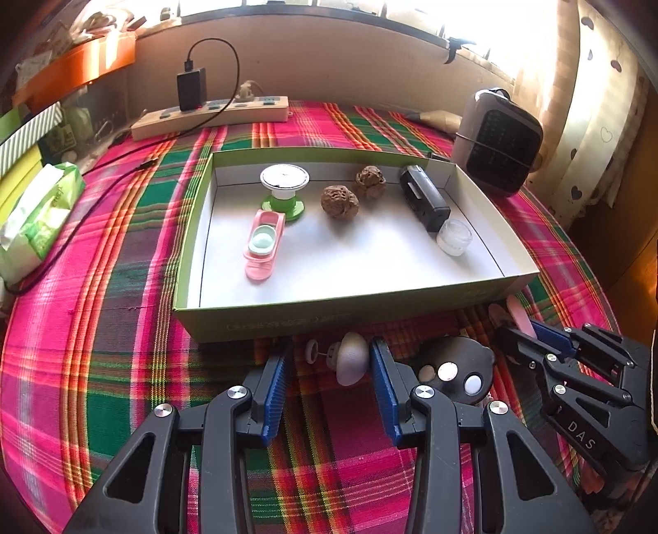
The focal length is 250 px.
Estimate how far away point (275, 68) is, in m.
0.361
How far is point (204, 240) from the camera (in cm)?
15.2
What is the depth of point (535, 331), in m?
0.132
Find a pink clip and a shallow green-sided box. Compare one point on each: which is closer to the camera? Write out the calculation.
Pink clip: at (261, 249), depth ≈ 13.3 cm
Shallow green-sided box: at (375, 268), depth ≈ 16.8 cm
Compare the depths: 13.3 < 16.8
Closer: pink clip
